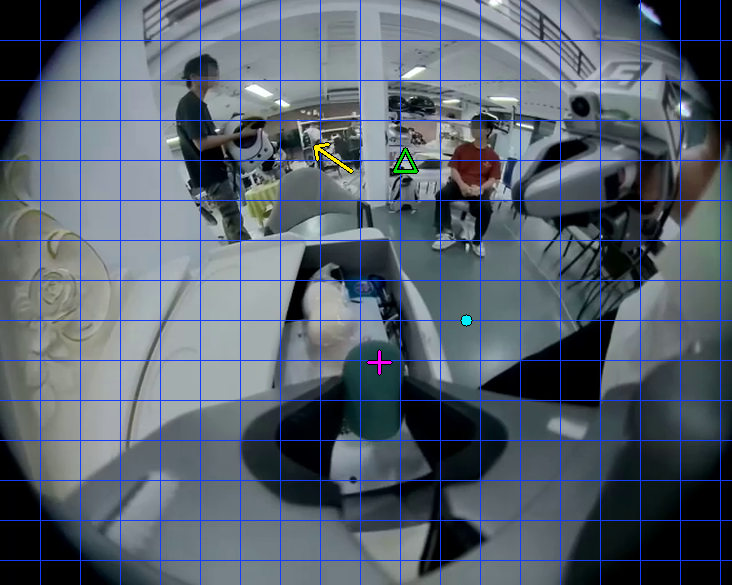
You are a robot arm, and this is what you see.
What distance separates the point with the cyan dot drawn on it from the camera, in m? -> 1.06 m
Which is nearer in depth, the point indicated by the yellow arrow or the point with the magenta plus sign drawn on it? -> the point with the magenta plus sign drawn on it
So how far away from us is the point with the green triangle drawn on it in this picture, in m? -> 2.45 m
